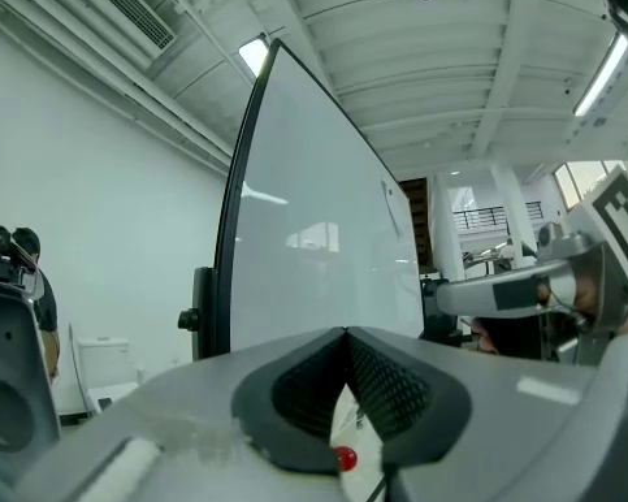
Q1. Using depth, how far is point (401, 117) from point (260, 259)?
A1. About 2282mm

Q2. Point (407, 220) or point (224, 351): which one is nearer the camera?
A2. Point (224, 351)

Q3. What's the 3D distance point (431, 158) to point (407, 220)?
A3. About 1879mm

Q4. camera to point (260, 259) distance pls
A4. About 270mm

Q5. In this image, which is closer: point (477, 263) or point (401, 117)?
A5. Point (401, 117)

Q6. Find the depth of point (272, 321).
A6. About 274mm

